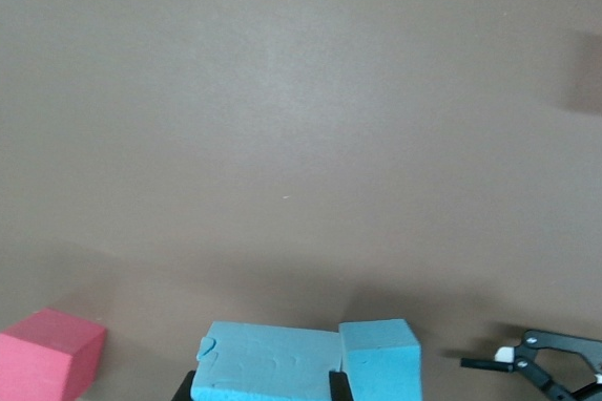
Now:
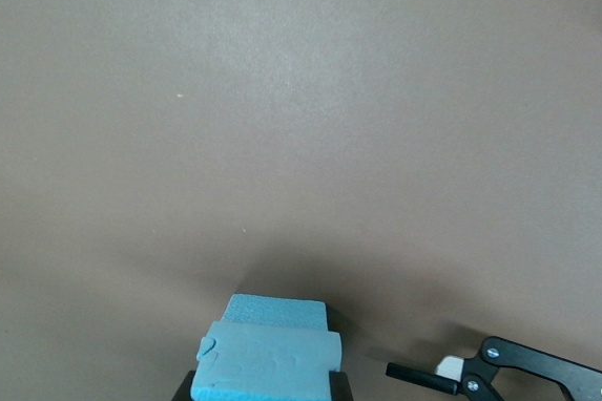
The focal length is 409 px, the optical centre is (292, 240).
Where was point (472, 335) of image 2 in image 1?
[516, 330]
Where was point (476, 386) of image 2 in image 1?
[524, 364]
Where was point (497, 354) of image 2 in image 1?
[534, 340]
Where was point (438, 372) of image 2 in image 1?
[496, 359]
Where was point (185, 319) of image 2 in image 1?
hidden
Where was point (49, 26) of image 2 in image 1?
[194, 168]
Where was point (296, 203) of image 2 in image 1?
[375, 257]
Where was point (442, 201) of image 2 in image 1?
[476, 239]
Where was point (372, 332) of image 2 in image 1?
[441, 338]
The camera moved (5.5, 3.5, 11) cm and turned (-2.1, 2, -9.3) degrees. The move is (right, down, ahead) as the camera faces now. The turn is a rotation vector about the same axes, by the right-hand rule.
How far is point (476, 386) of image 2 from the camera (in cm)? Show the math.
In image 1: (524, 364)
Lens distortion: small
Corrected for the turn = (524, 364) rotated by (2.1, -2, 9.3) degrees = (482, 379)
Parallax in y = 379 - 386 = -7 px, too small to triangulate
Estimated depth ≈ 19.7 cm
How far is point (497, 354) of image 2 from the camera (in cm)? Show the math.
In image 1: (534, 340)
Lens distortion: small
Corrected for the turn = (534, 340) rotated by (2.1, -2, 9.3) degrees = (496, 358)
Parallax in y = 358 - 354 = 4 px, too small to triangulate
Estimated depth ≈ 19.3 cm
